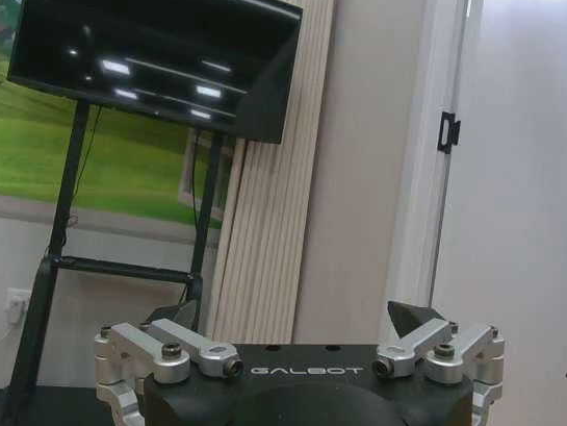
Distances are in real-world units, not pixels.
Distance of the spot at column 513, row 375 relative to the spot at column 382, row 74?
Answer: approx 1.20 m
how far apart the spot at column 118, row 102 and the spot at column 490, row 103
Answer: It comes to 1.25 m.
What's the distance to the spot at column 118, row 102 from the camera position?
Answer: Somewhere near 1.40 m.
